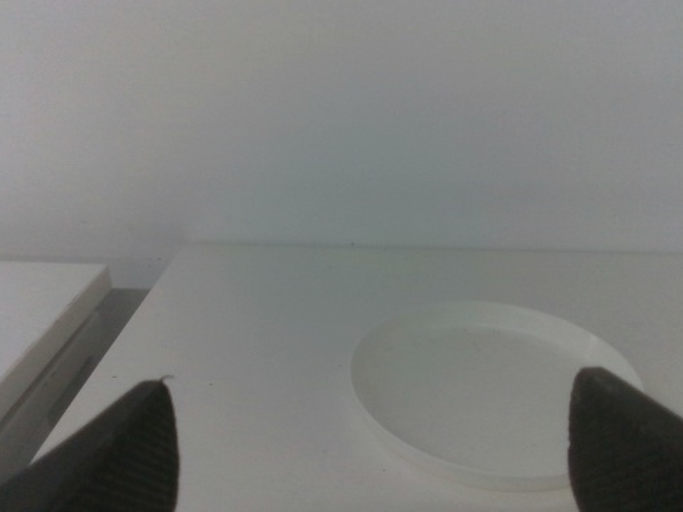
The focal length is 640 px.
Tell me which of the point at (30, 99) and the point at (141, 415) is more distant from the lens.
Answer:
The point at (30, 99)
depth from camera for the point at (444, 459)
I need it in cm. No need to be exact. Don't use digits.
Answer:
Thirty-seven centimetres
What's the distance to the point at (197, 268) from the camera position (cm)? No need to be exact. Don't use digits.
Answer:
Sixty centimetres
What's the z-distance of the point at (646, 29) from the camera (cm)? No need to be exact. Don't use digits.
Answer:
Fifty-four centimetres
